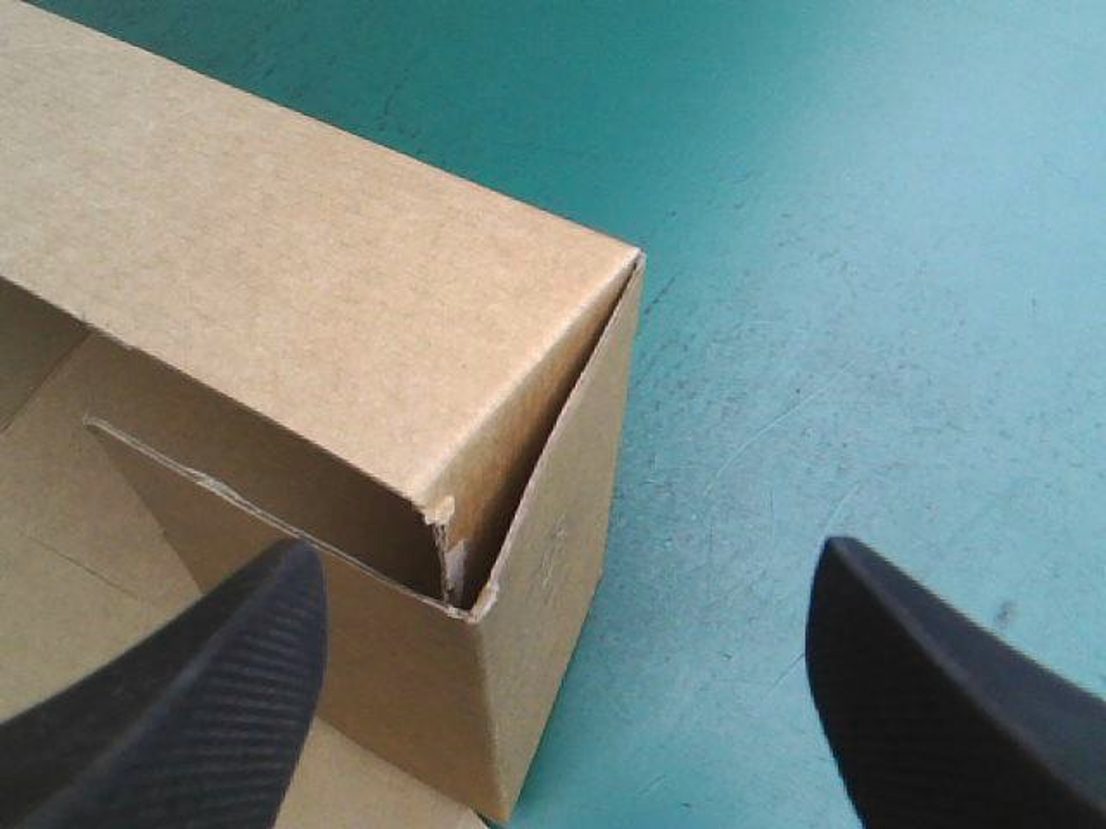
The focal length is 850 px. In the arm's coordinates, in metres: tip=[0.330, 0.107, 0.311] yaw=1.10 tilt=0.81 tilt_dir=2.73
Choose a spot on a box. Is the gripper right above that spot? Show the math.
Box: at (317, 337)
Going straight down, the gripper lands at: (581, 718)
Error right in the image ≈ -0.051 m
Error up in the image ≈ 0.058 m
Image right, in the arm's axes = (cos(yaw), sin(yaw)) = (cos(1.10), sin(1.10)) = (0.454, 0.891)
Image up, in the arm's axes = (-sin(yaw), cos(yaw)) = (-0.891, 0.454)
Move = error right × image right + error up × image up = -0.051 × (0.454, 0.891) + 0.058 × (-0.891, 0.454) = (-0.075, -0.019) m
Target = tip + move = (0.330, 0.107) + (-0.075, -0.019) = (0.255, 0.088) m
Length of the move = √((-0.075)² + (-0.019)²) = 0.077 m
Lined up (within 0.02 m)? 0.077 ≥ 0.02, so no
